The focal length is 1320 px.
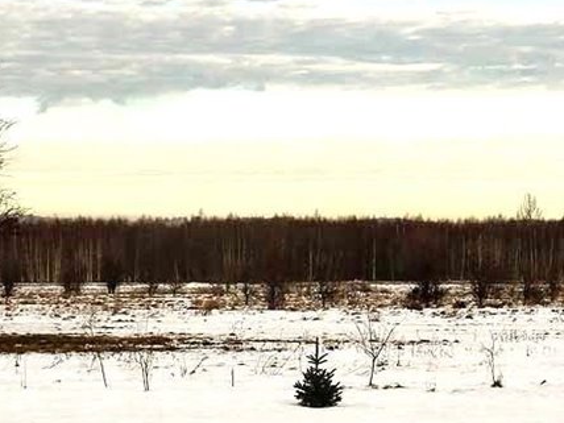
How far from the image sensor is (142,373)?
23971 mm

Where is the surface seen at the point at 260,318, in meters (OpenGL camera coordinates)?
(-0.71, -3.53, -43.47)

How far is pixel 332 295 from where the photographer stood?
186 ft

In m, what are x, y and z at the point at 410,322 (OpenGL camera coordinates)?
(4.03, -3.47, -41.06)

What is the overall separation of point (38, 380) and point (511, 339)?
13667mm

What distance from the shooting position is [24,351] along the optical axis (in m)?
29.8

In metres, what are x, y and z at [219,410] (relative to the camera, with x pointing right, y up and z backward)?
(-0.94, -2.99, -19.81)

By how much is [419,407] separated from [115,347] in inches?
475

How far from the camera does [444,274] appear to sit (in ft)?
257

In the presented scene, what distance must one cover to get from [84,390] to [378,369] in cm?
655

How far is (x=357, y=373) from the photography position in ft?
84.3

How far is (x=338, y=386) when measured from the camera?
796 inches

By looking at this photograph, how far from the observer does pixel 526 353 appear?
1159 inches

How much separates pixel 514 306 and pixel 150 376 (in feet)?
84.8

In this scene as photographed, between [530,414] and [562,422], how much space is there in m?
0.90

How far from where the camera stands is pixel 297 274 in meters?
72.7

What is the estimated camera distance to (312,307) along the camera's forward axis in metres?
49.9
